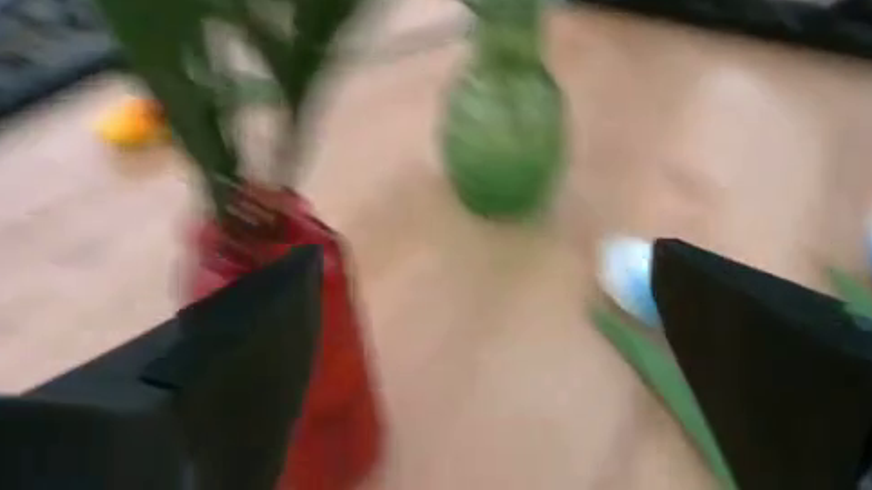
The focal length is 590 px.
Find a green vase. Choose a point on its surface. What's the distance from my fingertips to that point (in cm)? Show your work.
Where the fingertips would meet: pixel (484, 273), depth ≈ 11.0 cm
Green vase: pixel (503, 129), depth ≈ 31.6 cm
Forward = object depth − fingertip depth = 31.6 − 11.0 = 20.6 cm
Right of the fingertips ≈ 3.0 cm
Down from the fingertips ≈ -4.1 cm
Total distance = √(forward² + right² + down²) = √(20.6² + 3.0² + (-4.1)²) = 21.2 cm
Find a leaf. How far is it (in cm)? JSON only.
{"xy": [644, 353], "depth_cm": 27.5}
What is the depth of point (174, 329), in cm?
7.1
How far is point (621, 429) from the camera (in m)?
0.252
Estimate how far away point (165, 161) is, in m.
0.422
